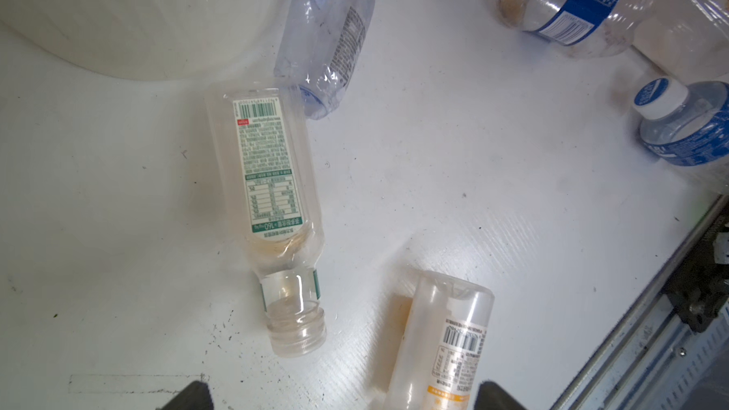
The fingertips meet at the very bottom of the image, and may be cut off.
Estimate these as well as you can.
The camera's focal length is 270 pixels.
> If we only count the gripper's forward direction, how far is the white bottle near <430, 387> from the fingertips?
around 6.2 centimeters
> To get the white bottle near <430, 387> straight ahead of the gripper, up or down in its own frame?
down
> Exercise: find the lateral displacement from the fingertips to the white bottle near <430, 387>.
right 5.9 centimeters
